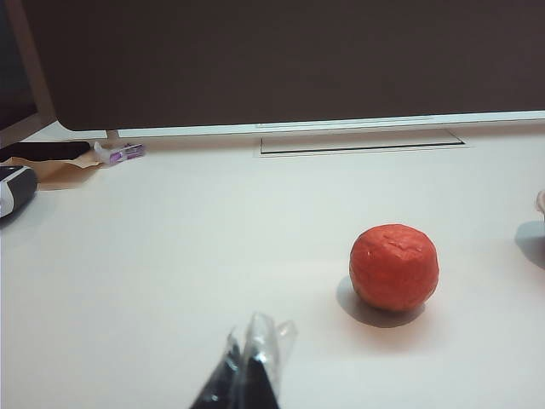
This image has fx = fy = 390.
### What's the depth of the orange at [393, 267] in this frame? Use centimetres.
Maybe 29.9 centimetres.

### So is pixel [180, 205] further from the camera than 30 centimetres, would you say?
yes

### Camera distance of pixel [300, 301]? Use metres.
About 0.355 metres.

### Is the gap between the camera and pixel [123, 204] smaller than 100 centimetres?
yes

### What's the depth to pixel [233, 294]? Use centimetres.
I'd say 36.8 centimetres.

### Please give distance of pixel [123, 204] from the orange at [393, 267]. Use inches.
15.9 inches or so.

